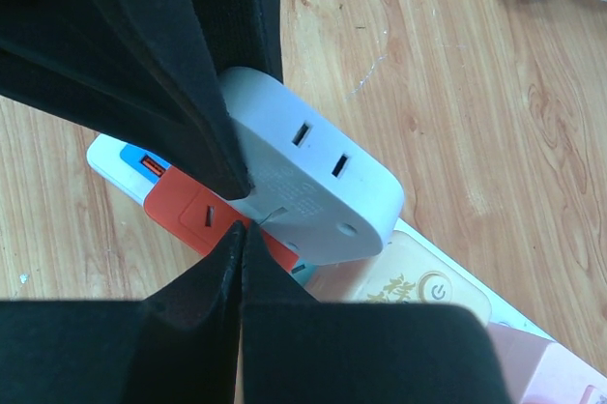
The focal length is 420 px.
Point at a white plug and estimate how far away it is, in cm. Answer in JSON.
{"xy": [326, 199], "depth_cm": 10.4}
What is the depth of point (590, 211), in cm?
28.4
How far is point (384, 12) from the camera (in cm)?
27.5
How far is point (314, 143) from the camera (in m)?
0.102
